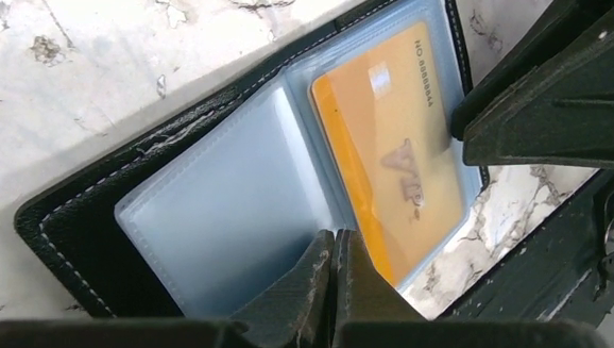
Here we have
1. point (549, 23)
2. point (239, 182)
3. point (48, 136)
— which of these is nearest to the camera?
point (48, 136)

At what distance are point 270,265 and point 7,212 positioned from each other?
6.6 cm

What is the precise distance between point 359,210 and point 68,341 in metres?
0.128

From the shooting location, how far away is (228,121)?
12.8 centimetres

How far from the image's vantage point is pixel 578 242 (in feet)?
0.973

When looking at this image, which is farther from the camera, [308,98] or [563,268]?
[563,268]

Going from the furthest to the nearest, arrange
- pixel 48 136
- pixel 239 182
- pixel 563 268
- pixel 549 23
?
pixel 563 268, pixel 549 23, pixel 239 182, pixel 48 136

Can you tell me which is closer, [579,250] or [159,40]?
[159,40]

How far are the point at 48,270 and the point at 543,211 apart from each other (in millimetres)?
248

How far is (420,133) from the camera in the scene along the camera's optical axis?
0.555ft

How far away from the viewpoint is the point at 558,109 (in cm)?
14.7

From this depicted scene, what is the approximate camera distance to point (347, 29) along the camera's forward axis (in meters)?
0.149

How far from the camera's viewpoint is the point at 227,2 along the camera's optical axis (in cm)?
13.0

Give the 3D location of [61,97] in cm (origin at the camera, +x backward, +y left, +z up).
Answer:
(-11.0, 5.5, 1.7)

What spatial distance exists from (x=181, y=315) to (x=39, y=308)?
0.033m

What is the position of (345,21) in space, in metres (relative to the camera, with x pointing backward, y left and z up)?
(-0.150, -0.013, 0.049)

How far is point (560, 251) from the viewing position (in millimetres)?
282

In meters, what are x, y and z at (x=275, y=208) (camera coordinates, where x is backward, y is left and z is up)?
(-0.140, 0.009, -0.010)

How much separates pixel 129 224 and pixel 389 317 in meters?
0.068

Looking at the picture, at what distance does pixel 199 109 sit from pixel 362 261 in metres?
0.059

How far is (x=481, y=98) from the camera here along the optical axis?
0.170 metres

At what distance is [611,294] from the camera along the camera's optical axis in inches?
13.55

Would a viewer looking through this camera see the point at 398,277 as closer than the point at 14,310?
No
